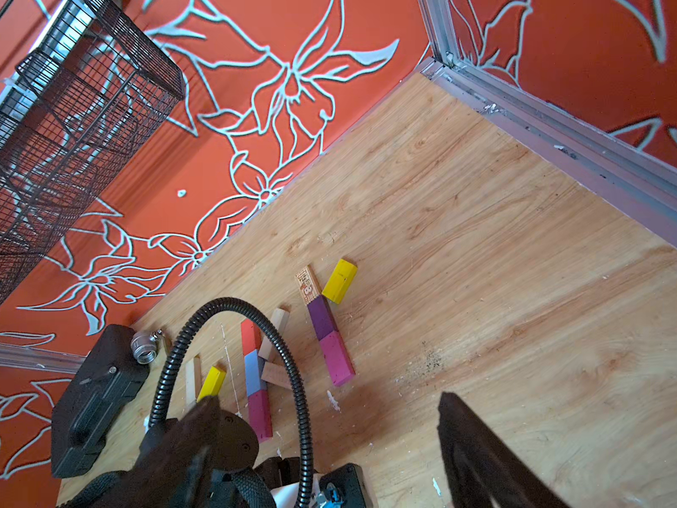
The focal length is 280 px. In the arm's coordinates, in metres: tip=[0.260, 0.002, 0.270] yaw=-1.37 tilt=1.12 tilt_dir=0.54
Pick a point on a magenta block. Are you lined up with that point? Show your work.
Magenta block: at (340, 367)
Where the gripper would land, going straight down: (480, 428)
Gap right in the picture: about -0.150 m
Gap up in the picture: about 0.064 m
Picture right, in the arm's axes = (cos(yaw), sin(yaw)) = (cos(-1.37), sin(-1.37)) = (0.199, -0.980)
Picture up, in the arm's axes = (-sin(yaw), cos(yaw)) = (0.980, 0.199)
Move = gap right * picture right + gap up * picture up = -0.150 * (0.199, -0.980) + 0.064 * (0.980, 0.199) = (0.033, 0.160) m
New position = tip + move = (0.260, 0.002) + (0.033, 0.160) = (0.293, 0.162) m
Length of the move = sqrt(0.033^2 + 0.160^2) = 0.163 m
Lined up (within 0.02 m)? 0.163 >= 0.02, so no
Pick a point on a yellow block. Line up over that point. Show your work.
Yellow block: at (343, 274)
Where the gripper would land, going straight down: (480, 428)
Gap right in the picture: about -0.143 m
Gap up in the picture: about 0.188 m
Picture right, in the arm's axes = (cos(yaw), sin(yaw)) = (cos(-1.37), sin(-1.37)) = (0.199, -0.980)
Picture up, in the arm's axes = (-sin(yaw), cos(yaw)) = (0.980, 0.199)
Move = gap right * picture right + gap up * picture up = -0.143 * (0.199, -0.980) + 0.188 * (0.980, 0.199) = (0.156, 0.178) m
New position = tip + move = (0.260, 0.002) + (0.156, 0.178) = (0.416, 0.180) m
Length of the move = sqrt(0.156^2 + 0.178^2) = 0.237 m
Already lined up (within 0.02 m)? 0.237 >= 0.02, so no
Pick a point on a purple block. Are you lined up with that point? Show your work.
Purple block: at (320, 313)
Where the gripper would land, going straight down: (480, 428)
Gap right in the picture: about -0.185 m
Gap up in the picture: about 0.140 m
Picture right, in the arm's axes = (cos(yaw), sin(yaw)) = (cos(-1.37), sin(-1.37)) = (0.199, -0.980)
Picture up, in the arm's axes = (-sin(yaw), cos(yaw)) = (0.980, 0.199)
Move = gap right * picture right + gap up * picture up = -0.185 * (0.199, -0.980) + 0.140 * (0.980, 0.199) = (0.100, 0.209) m
New position = tip + move = (0.260, 0.002) + (0.100, 0.209) = (0.360, 0.211) m
Length of the move = sqrt(0.100^2 + 0.209^2) = 0.232 m
Lined up (within 0.02 m)? 0.232 >= 0.02, so no
